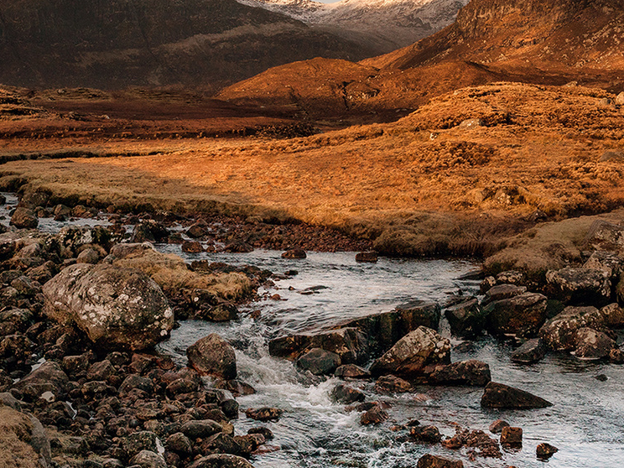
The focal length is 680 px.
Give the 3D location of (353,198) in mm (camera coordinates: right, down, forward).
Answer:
(1856, -1596, 29645)

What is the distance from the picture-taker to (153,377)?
40.3ft

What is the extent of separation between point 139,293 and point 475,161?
878 inches

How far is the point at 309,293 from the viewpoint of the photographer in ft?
61.4

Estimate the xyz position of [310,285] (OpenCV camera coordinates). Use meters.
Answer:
(-0.01, 1.44, 19.53)

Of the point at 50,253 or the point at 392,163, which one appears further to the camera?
the point at 392,163

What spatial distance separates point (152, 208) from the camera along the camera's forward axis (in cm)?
3145

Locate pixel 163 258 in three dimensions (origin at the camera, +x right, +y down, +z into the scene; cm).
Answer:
(-410, 66, 1920)

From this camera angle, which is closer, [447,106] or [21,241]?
[21,241]

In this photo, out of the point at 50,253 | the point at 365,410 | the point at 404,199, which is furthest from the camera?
the point at 404,199

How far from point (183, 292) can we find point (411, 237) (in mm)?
9519

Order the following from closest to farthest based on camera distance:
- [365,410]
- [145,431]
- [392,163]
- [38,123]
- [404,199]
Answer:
[145,431]
[365,410]
[404,199]
[392,163]
[38,123]

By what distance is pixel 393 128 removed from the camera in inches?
1625

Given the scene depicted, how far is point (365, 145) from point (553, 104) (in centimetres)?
1222

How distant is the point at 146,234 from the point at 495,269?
12.9 m

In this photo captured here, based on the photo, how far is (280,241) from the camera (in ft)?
82.5

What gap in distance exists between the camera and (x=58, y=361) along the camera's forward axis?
12.9 meters

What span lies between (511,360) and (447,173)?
18140 millimetres

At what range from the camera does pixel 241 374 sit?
43.6 ft

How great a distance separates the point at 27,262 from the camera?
1920 cm

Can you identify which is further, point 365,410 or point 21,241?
point 21,241

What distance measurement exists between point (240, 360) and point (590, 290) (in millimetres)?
9283

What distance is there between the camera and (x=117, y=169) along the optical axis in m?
42.4
